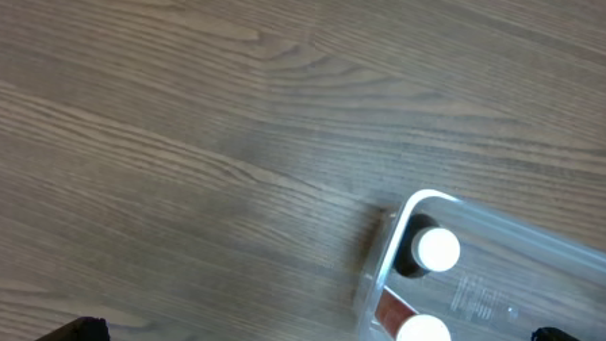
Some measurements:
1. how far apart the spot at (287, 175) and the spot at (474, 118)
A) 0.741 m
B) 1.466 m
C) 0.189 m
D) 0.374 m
C
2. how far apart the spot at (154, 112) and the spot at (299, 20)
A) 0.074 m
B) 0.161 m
B
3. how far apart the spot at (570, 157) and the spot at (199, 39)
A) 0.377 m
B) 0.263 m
A
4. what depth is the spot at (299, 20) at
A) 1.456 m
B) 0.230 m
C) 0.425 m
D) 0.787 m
C
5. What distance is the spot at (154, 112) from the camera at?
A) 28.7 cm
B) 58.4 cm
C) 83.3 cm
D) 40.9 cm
D
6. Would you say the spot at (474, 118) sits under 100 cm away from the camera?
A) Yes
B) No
A
